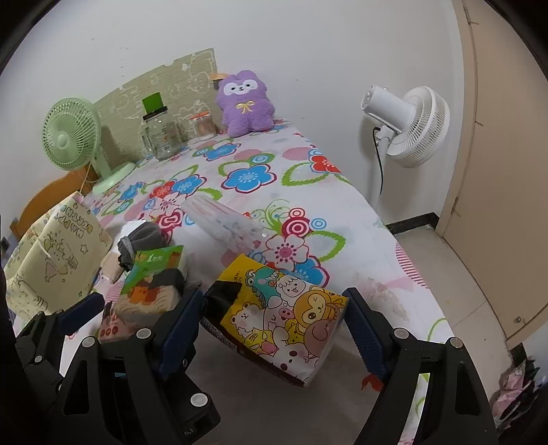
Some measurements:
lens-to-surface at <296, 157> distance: 33 cm
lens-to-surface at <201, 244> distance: 21 cm
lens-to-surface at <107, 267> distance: 19 cm
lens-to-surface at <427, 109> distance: 38 cm
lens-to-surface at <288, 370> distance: 8 cm
